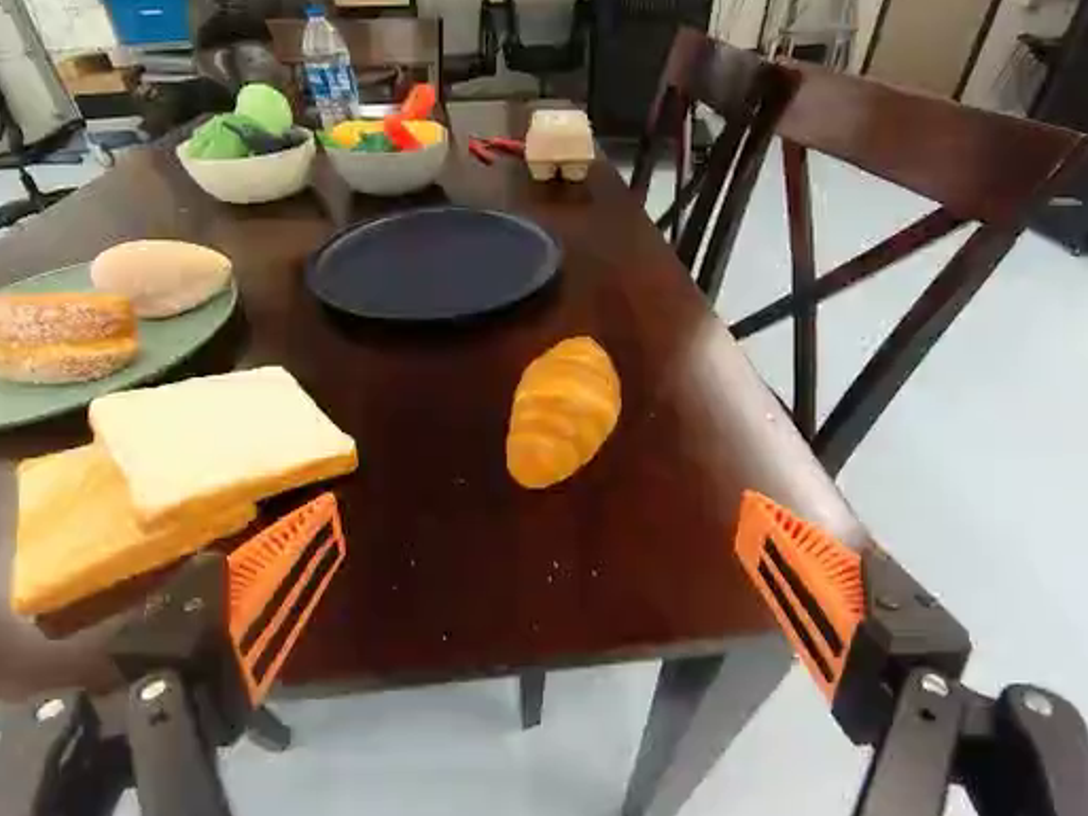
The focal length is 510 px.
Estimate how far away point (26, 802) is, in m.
0.08
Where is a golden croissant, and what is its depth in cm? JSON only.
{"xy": [565, 412], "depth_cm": 30.5}
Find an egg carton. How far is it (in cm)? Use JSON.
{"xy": [560, 143], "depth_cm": 69.0}
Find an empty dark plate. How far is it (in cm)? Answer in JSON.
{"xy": [433, 263], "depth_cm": 52.8}
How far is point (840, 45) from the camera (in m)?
3.75
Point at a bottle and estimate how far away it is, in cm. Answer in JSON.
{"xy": [331, 66], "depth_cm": 62.4}
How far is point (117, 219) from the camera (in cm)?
63.2
